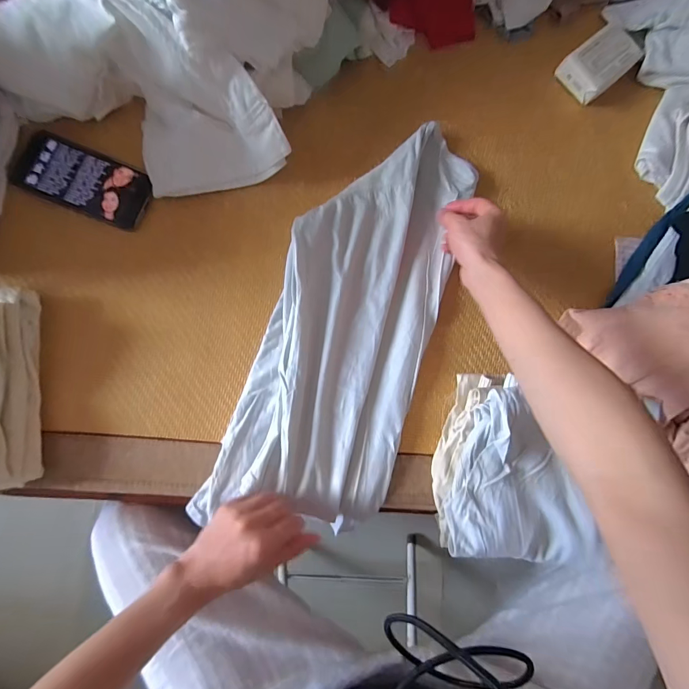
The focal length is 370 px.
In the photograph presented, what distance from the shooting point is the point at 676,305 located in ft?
1.36

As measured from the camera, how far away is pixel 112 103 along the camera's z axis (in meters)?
0.43

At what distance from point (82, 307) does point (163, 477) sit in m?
0.21

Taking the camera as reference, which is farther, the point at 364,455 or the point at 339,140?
the point at 339,140

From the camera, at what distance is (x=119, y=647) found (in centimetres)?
29.0

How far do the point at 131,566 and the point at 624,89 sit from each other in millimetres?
871

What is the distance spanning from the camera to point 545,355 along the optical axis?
11.75 inches

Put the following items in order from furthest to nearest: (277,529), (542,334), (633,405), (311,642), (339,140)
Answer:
(339,140) > (311,642) > (277,529) > (542,334) > (633,405)

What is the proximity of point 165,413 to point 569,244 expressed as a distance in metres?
0.55

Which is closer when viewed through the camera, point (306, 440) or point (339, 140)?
point (306, 440)

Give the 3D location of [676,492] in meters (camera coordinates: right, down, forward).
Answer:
(0.194, 0.086, 0.218)

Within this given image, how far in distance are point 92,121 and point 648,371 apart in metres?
0.70

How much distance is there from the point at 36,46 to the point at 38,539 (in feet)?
4.16

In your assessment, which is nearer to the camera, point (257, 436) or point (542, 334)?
point (542, 334)

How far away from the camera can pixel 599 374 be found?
0.27 m

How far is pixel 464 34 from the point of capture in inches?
19.97

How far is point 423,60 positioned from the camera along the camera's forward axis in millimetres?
501

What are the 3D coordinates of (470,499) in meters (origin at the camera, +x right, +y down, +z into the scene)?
(0.136, 0.167, 0.403)

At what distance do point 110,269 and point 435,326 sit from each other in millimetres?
389

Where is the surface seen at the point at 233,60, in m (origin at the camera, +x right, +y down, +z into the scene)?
(-0.111, -0.283, 0.372)

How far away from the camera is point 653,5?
497mm

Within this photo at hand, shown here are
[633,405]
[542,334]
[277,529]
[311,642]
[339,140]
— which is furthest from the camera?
[339,140]

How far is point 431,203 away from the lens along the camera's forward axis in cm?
46.8
